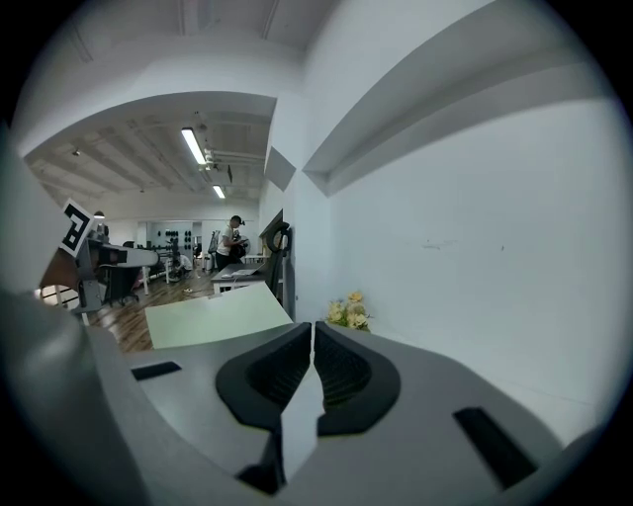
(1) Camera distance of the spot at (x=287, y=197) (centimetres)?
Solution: roughly 97.8 centimetres
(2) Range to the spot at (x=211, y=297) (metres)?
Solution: roughly 0.300 metres
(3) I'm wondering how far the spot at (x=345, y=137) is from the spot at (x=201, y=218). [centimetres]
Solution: roughly 565.5 centimetres
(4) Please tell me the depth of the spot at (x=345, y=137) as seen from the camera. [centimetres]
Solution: roughly 51.1 centimetres
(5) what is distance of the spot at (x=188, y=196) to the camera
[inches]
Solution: roughly 162.9 inches
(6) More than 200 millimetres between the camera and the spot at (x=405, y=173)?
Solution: yes
